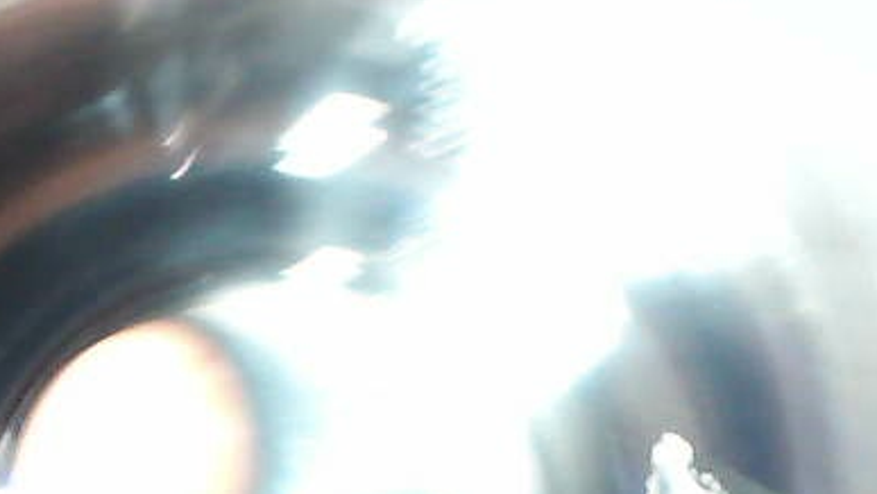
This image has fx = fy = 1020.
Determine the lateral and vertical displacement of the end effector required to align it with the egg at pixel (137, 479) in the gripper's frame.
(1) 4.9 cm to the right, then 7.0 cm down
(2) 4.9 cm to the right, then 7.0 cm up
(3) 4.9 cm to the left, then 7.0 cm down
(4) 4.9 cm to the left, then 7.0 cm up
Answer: (3) 4.9 cm to the left, then 7.0 cm down
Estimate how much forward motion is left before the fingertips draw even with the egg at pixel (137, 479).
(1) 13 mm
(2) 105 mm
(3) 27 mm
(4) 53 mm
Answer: (2) 105 mm
